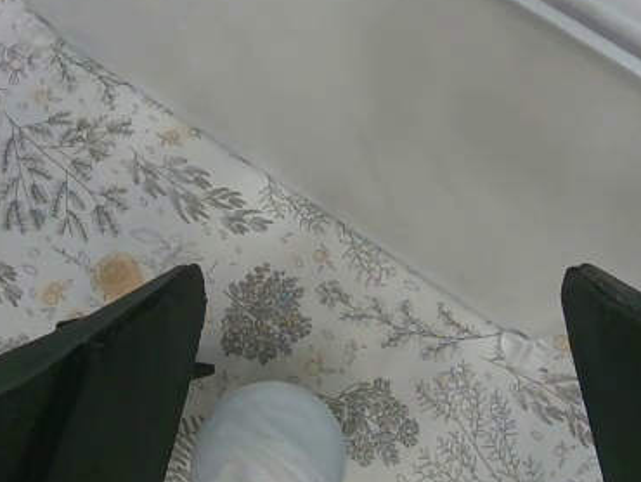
how far away is point [290, 219] from point [11, 363]
Answer in inches. Digits only.
14.4
How long would a straight line from point [421, 32] to point [468, 429] be in inches? Digits only.
11.8
Work out whether point [11, 363] or point [290, 219] is the more distant one.
point [290, 219]
Work out whether point [373, 392] or point [421, 32] is the more distant one.
point [373, 392]
